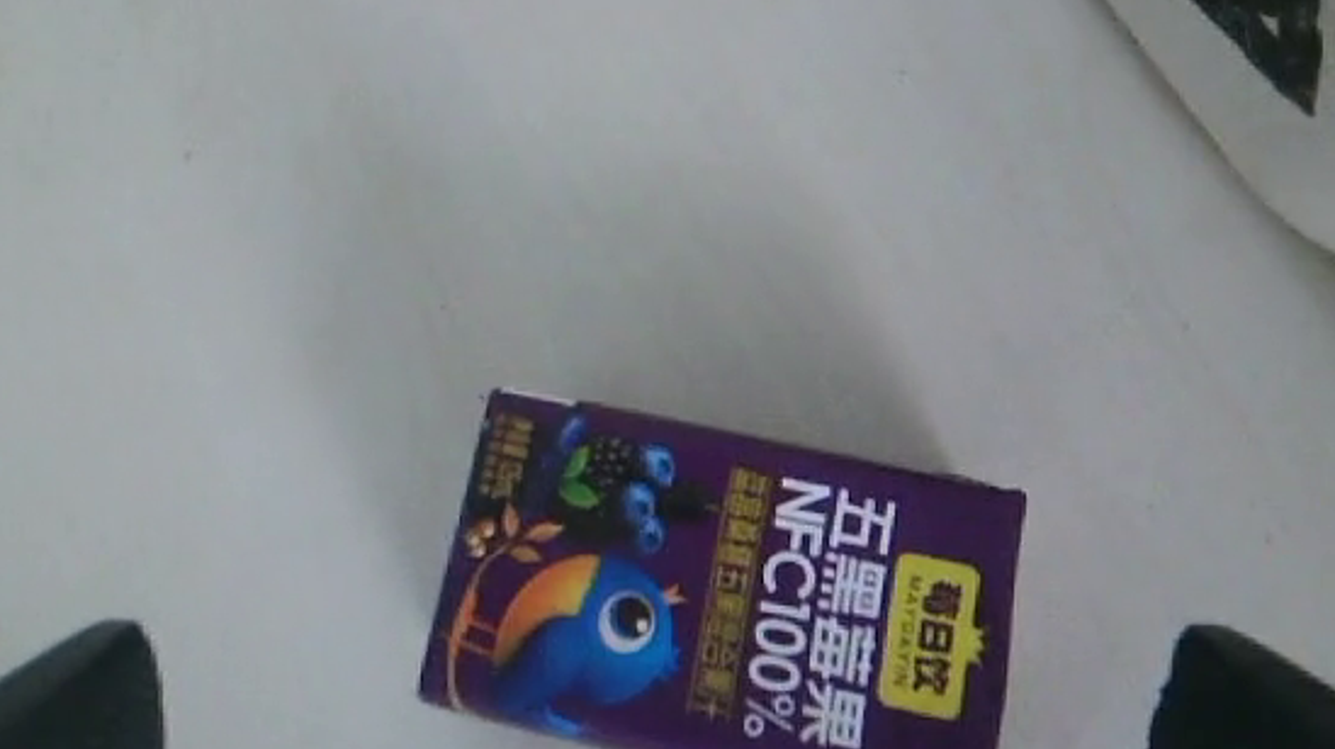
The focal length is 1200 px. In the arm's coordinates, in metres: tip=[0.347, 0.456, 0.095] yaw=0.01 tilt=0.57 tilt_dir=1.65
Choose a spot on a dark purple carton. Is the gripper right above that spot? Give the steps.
Dark purple carton: at (767, 614)
Spot straight below the gripper: (678, 684)
Offset right in the image ≈ 0.013 m
Offset up in the image ≈ 0.011 m
Image right, in the arm's axes = (cos(yaw), sin(yaw)) = (cos(0.01), sin(0.01)) = (1.000, 0.010)
Image up, in the arm's axes = (-sin(yaw), cos(yaw)) = (-0.010, 1.000)
Move = offset right · image right + offset up · image up = 0.013 · (1.000, 0.010) + 0.011 · (-0.010, 1.000) = (0.013, 0.011) m
New position = tip + move = (0.347, 0.456) + (0.013, 0.011) = (0.360, 0.467) m
Distance to move = √(0.013² + 0.011²) = 0.017 m
Lined up (within 0.02 m)? 0.017 < 0.02, so yes
